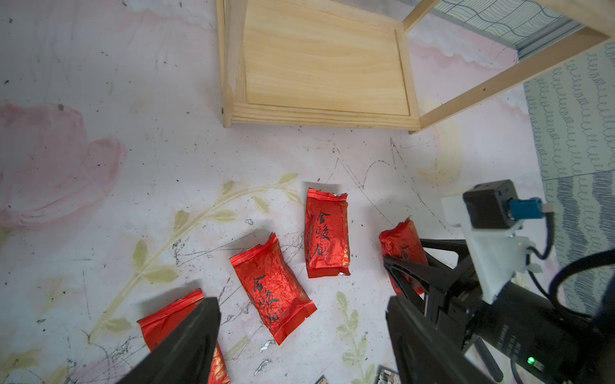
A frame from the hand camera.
1. If the frame stays fixed, which way must the picture move to put the red tea bag seen at [400, 242] in the centre, left or right?
left
2. If the red tea bag seen at [400, 242] were dragged vertically to the bottom of the photo, would the bottom-left quarter contain it?
no
